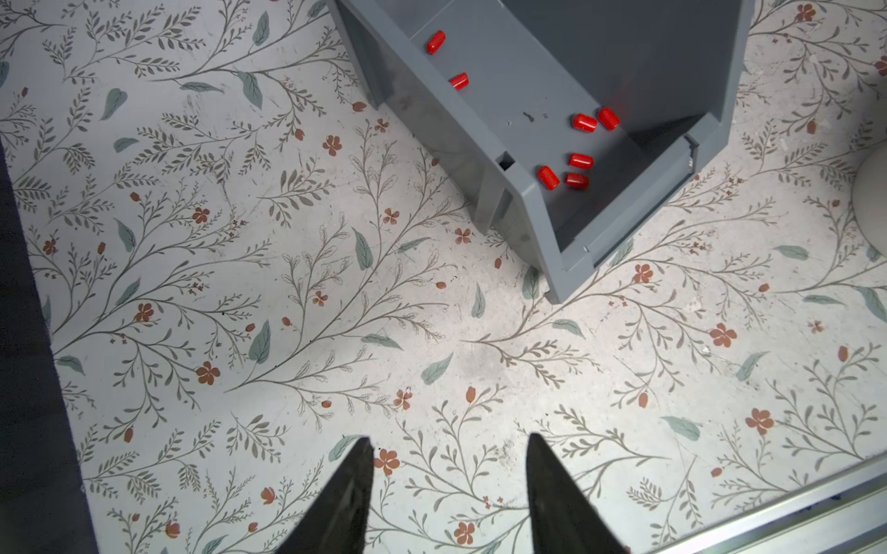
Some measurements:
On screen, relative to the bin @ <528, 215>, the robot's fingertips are lower.
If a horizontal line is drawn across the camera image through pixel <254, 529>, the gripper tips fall above it.
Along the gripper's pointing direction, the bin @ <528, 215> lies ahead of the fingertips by 0.086 m.
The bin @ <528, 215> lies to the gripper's right.
